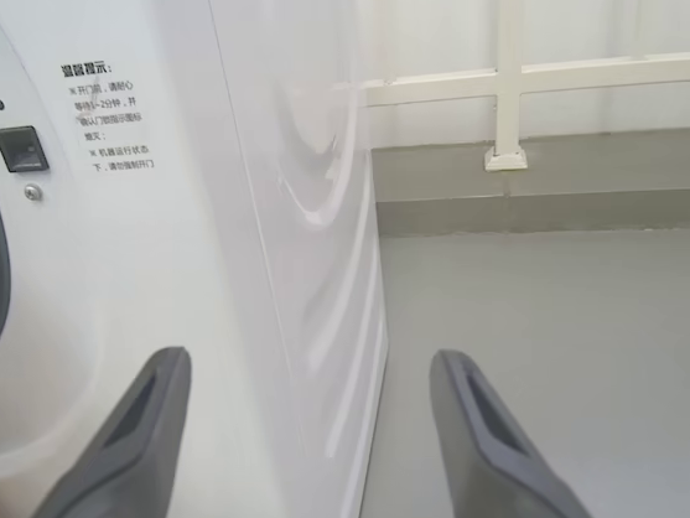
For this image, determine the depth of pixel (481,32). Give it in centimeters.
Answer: 113.1 centimeters.
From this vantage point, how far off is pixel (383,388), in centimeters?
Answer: 81.5 centimeters.
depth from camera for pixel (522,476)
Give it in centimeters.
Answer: 7.8 centimeters.
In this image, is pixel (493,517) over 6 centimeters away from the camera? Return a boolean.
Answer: True
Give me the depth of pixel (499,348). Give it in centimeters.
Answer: 85.3 centimeters.
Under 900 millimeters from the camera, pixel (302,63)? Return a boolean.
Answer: True
